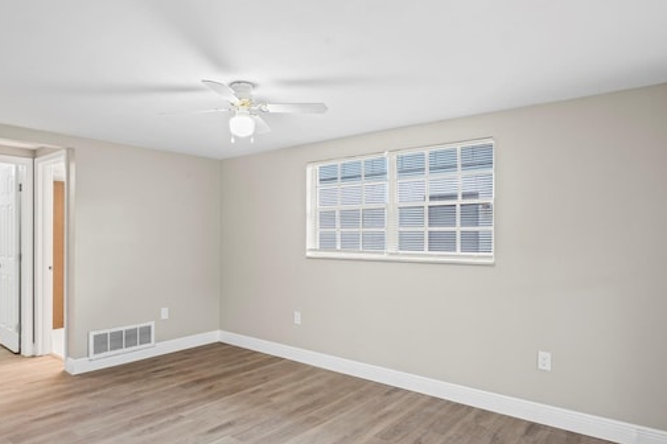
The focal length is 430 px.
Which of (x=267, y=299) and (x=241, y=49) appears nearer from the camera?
(x=241, y=49)

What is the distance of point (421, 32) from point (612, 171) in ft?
5.82

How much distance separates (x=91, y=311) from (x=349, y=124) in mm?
3173

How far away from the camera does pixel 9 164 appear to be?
4.72 metres

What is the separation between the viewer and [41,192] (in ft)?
15.5

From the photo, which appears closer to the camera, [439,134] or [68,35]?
[68,35]

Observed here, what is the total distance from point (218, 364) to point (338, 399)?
1547mm

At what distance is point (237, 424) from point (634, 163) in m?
3.26

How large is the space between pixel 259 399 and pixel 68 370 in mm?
2111

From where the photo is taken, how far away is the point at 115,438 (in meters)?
2.78

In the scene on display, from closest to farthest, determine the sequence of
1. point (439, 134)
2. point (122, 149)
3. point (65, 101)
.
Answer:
point (65, 101)
point (439, 134)
point (122, 149)

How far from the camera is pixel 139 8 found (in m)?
1.85

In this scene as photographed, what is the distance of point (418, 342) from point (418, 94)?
2099 mm

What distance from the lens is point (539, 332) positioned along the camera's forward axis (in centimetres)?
316

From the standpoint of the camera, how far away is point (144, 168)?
4.71m

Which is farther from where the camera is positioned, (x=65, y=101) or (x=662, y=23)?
(x=65, y=101)

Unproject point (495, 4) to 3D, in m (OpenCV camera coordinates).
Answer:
(0.70, -0.93, 1.86)

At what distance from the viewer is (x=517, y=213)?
3.31 m

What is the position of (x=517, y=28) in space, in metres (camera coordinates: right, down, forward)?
(0.88, -0.93, 2.08)

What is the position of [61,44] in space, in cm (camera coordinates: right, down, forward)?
(-141, -92, 219)

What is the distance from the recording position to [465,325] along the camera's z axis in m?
3.50

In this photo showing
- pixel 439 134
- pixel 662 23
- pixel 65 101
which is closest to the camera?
pixel 662 23

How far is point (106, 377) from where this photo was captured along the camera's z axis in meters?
4.00
